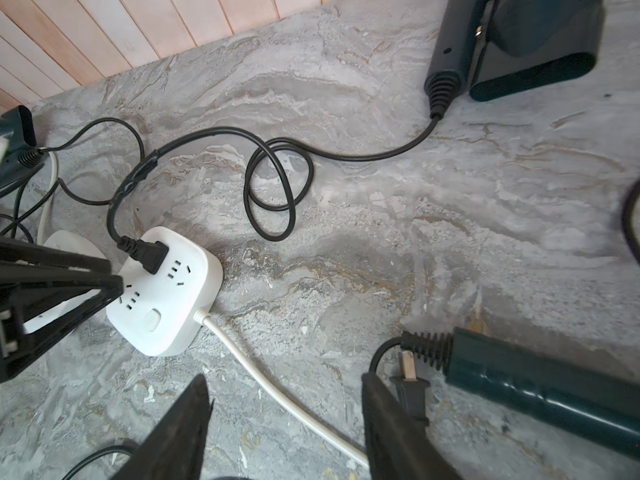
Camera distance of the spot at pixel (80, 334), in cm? 27.0 cm
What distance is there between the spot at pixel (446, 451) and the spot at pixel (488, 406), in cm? 3.7 cm
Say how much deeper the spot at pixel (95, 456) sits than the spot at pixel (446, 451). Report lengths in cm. 3.2 cm
